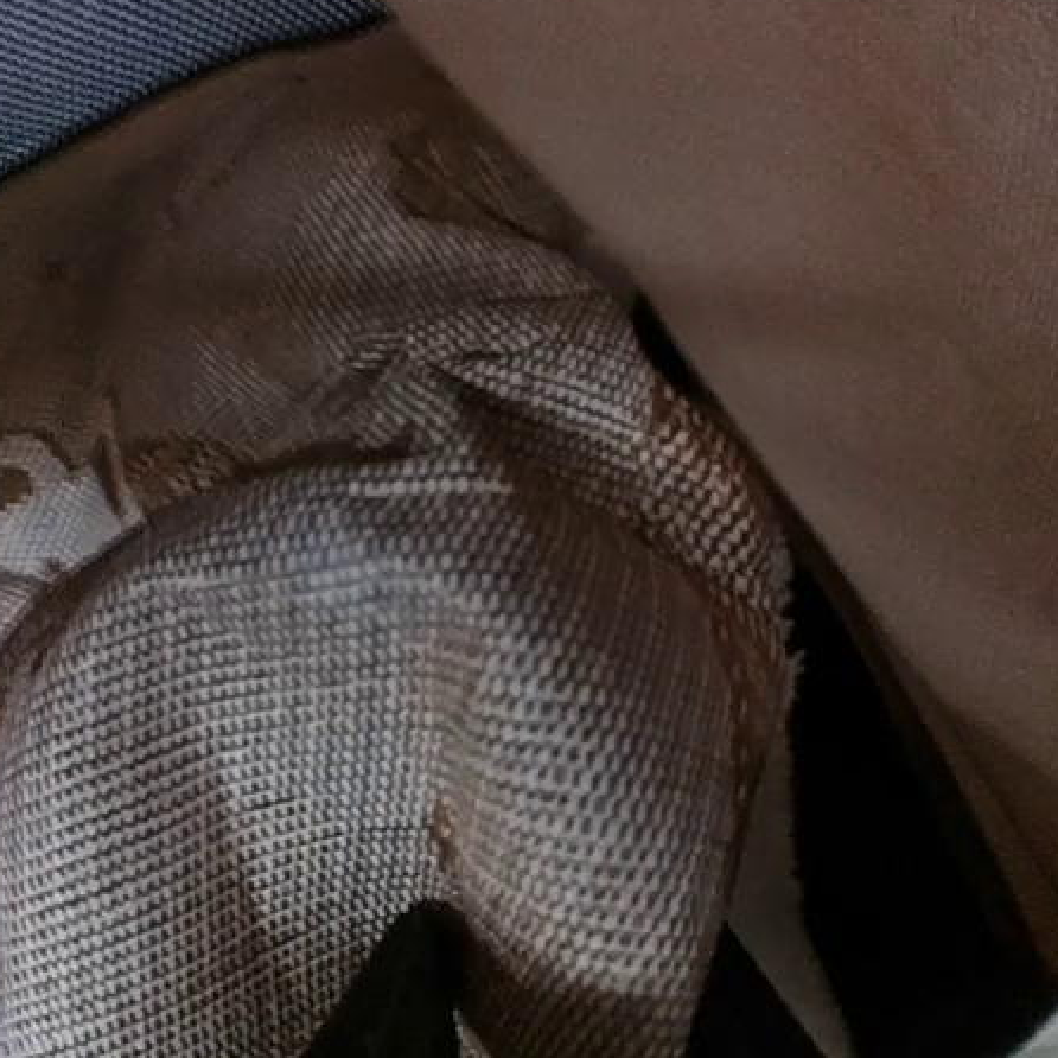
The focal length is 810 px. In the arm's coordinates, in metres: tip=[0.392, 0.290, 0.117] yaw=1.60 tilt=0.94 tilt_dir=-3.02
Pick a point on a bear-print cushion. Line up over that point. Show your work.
Bear-print cushion: pixel (375, 750)
Spot straight below the gripper: (553, 942)
Error right in the image ~ -0.014 m
Error up in the image ~ 0.020 m
Image right, in the arm's axes = (cos(yaw), sin(yaw)) = (cos(1.60), sin(1.60)) = (-0.029, 1.000)
Image up, in the arm's axes = (-sin(yaw), cos(yaw)) = (-1.000, -0.029)
Move = error right * image right + error up * image up = -0.014 * (-0.029, 1.000) + 0.020 * (-1.000, -0.029) = (-0.020, -0.015) m
Goal = tip + move = (0.392, 0.290) + (-0.020, -0.015) = (0.372, 0.275) m
Distance to move = sqrt((-0.020)**2 + (-0.015)**2) = 0.025 m
Lined up before the move (within 0.02 m)? 0.025 >= 0.02, so no
